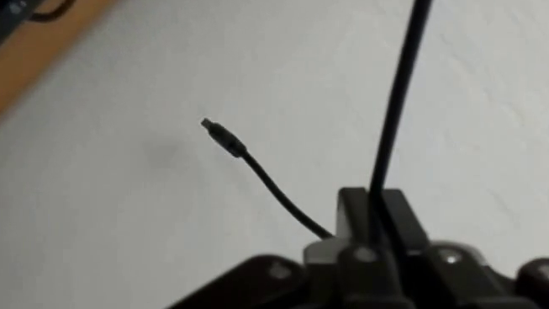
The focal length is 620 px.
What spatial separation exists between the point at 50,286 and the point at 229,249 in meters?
0.12

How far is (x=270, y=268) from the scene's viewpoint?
0.392 ft

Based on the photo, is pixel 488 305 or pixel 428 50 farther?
pixel 428 50

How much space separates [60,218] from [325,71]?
0.605 feet

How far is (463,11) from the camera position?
313 millimetres

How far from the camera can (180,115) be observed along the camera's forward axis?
0.35 meters

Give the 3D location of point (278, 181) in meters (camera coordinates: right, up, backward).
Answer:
(0.002, -0.015, -0.340)

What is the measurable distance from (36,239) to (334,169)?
0.19 m

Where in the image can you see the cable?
(416, 26)

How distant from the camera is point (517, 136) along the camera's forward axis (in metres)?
0.31

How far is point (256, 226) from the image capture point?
0.34 meters

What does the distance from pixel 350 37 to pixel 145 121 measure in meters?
0.12

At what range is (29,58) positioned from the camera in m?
0.32

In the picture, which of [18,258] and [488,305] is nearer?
[488,305]

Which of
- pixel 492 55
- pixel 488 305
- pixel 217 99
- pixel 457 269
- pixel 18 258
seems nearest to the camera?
pixel 488 305

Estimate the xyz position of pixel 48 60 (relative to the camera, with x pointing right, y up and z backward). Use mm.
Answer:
(-127, 53, -344)

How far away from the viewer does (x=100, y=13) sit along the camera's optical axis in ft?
1.10

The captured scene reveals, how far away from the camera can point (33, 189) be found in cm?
37.6
